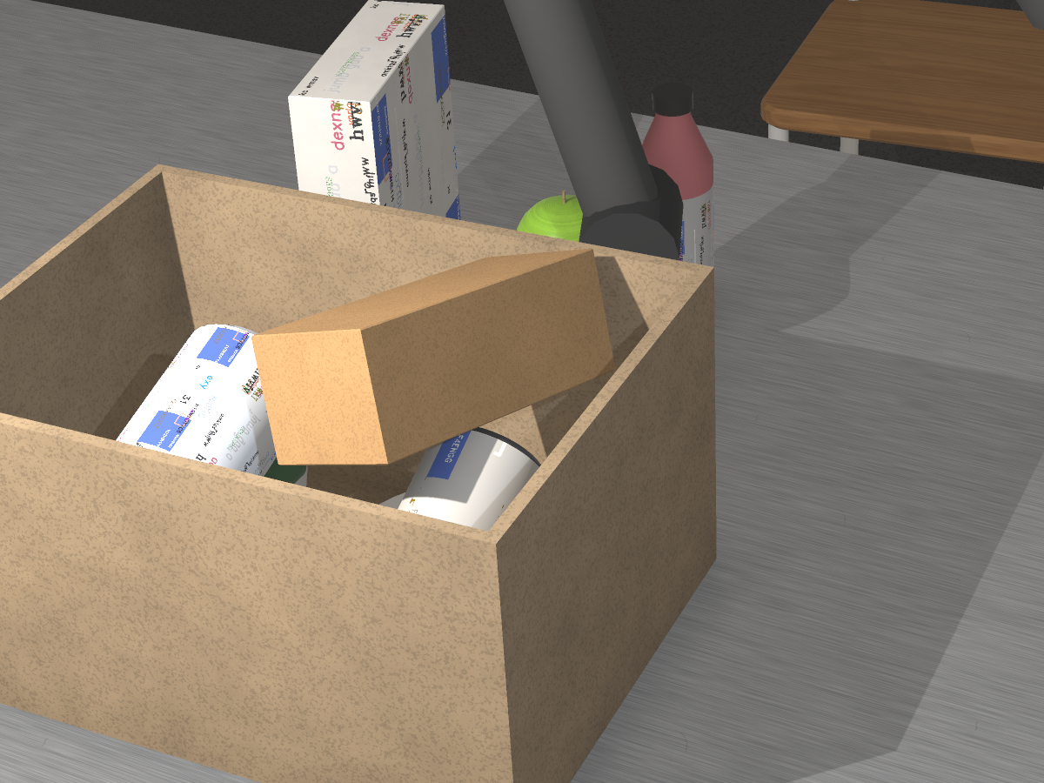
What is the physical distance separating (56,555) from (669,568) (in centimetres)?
37.3

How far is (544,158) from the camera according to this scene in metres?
1.995

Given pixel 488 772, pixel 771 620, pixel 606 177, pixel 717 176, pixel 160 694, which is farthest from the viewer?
pixel 717 176

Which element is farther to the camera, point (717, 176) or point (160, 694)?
point (717, 176)

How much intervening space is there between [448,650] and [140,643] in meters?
0.213

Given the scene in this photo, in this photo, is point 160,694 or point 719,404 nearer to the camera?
point 160,694

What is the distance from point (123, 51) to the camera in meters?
2.235

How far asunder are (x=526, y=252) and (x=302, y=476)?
0.215 m

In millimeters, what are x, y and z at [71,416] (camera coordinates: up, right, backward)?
(-16, -293, -1486)

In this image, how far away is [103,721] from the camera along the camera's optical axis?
4.520 feet

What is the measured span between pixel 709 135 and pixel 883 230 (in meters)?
0.226

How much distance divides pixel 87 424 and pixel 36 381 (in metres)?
0.071

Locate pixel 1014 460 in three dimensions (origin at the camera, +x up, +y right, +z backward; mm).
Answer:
(-48, 339, -1575)

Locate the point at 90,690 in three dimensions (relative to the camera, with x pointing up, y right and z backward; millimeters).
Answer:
(-179, -258, -1367)

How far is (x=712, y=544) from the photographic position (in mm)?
1485

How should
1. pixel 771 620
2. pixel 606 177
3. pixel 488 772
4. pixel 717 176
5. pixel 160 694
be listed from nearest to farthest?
pixel 488 772
pixel 160 694
pixel 771 620
pixel 606 177
pixel 717 176

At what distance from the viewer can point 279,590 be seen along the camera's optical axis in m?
1.247

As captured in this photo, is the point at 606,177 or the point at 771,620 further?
the point at 606,177

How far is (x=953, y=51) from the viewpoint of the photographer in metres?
3.232

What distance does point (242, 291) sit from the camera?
1.550m

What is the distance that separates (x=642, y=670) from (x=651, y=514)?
0.350 ft

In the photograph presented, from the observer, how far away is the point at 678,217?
5.335 feet

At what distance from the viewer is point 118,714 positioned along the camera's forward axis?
1367 millimetres
